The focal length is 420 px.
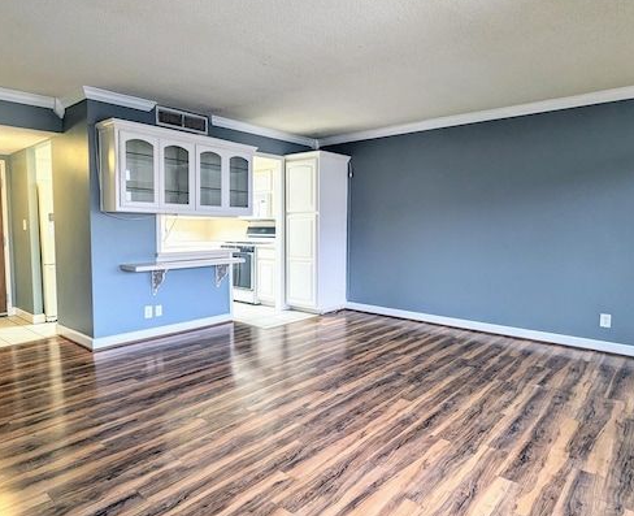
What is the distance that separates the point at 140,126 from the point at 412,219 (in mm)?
3228

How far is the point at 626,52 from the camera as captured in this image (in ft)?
9.61

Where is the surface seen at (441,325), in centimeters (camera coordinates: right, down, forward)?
(150, 82, 505)

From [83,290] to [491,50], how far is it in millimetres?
4059

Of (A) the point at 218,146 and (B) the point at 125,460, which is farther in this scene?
(A) the point at 218,146

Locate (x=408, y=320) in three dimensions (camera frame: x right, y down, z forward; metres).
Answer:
(1.17, 0.80, 5.33)

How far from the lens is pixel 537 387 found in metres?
3.16

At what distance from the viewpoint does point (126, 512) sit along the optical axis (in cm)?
180

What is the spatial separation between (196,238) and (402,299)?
348cm

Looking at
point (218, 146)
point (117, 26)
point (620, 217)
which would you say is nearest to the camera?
point (117, 26)

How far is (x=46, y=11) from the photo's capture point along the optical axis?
2.39m

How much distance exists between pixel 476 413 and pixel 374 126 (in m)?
3.73

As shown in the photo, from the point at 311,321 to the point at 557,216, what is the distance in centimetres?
298

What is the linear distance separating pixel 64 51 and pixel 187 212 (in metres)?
1.74

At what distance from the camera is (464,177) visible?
4.80 metres

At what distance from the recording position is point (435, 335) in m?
4.60

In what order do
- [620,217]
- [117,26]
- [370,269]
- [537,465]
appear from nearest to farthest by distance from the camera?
[537,465] → [117,26] → [620,217] → [370,269]

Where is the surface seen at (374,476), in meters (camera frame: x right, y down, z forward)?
(0.29, 1.08, 2.06)

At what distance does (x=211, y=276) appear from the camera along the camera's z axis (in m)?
4.95

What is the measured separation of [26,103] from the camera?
3.97 m

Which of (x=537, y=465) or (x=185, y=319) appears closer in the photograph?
(x=537, y=465)

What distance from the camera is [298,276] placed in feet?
18.9

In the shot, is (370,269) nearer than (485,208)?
No
